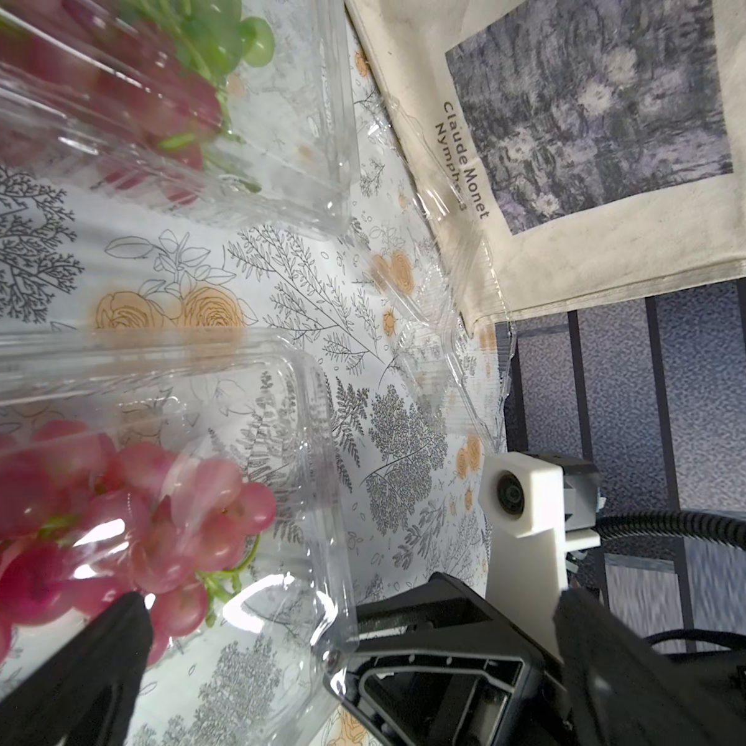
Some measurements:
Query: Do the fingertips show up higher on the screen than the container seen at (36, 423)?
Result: No.
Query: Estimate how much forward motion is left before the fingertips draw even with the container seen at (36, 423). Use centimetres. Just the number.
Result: 5.5
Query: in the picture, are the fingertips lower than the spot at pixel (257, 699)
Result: No.
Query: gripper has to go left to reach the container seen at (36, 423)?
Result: Yes.
